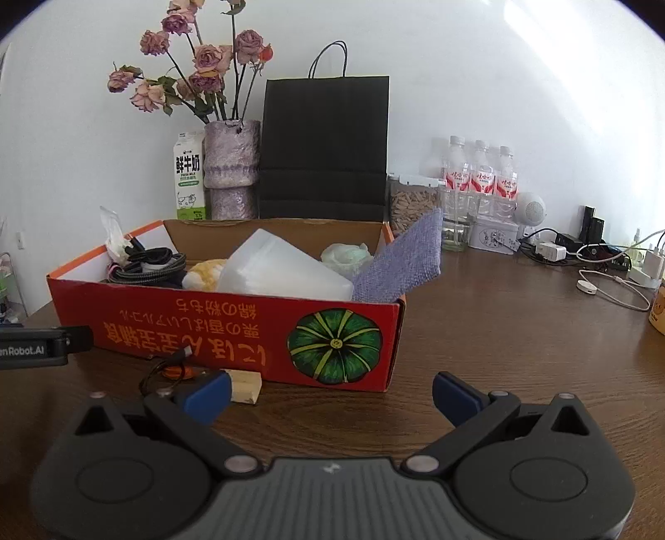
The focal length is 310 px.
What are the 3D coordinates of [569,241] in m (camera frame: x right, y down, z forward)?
(0.582, -0.143, 0.588)

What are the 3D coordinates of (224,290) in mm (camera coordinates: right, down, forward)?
(-67, -6, 184)

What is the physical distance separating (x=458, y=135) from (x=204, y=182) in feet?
1.91

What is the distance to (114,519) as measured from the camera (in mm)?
32

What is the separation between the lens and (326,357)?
0.640 ft

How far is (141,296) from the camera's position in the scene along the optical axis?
0.19 meters

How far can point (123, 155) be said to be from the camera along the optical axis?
68.7cm

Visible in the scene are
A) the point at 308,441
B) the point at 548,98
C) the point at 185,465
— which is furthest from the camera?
the point at 548,98

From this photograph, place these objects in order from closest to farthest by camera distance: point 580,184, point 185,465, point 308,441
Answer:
point 185,465, point 308,441, point 580,184

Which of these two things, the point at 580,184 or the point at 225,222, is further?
the point at 580,184

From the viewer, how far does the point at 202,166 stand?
0.61m

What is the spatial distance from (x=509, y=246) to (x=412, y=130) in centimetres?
33.0

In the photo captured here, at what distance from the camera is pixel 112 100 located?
609mm

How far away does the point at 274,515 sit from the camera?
0.04 m

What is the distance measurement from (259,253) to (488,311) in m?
0.27

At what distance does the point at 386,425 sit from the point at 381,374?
3.5cm

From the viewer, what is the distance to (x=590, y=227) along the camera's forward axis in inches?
22.98

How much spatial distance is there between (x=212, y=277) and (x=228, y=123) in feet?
1.50

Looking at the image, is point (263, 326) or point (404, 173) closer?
point (263, 326)

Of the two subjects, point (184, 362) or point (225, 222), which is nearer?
point (184, 362)

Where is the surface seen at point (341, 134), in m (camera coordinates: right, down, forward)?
(0.016, -0.318, 0.534)

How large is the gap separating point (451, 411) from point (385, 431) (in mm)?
80

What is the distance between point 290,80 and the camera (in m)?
0.51
